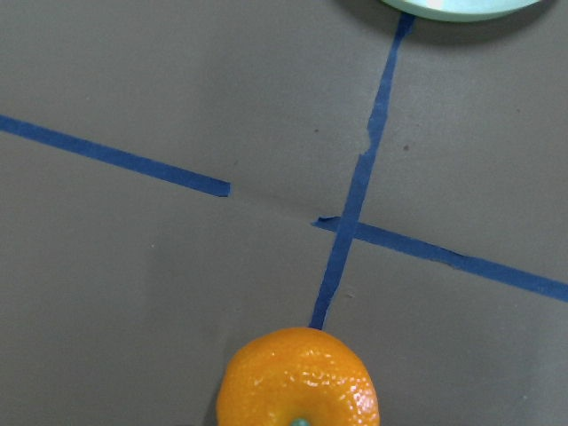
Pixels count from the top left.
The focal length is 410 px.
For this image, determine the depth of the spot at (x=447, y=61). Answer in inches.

10.4 in

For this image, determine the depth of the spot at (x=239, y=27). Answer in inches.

10.7 in

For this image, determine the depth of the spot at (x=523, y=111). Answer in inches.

10.1 in

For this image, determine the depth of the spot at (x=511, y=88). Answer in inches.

10.2 in

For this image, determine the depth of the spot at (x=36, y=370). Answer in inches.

9.2 in

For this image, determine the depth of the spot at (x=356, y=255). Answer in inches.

9.5 in

